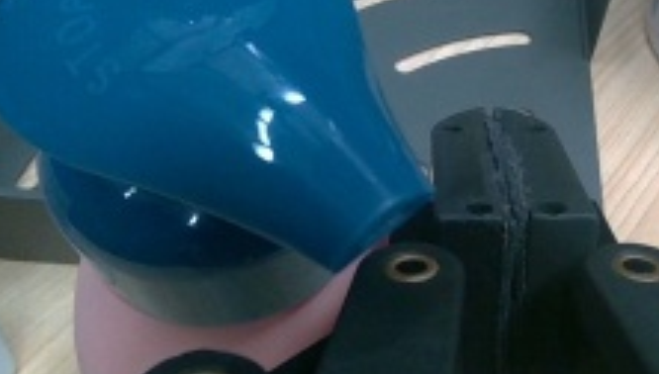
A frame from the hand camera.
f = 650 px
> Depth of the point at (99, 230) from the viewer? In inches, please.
3.7
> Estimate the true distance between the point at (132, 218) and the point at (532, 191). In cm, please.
5.4
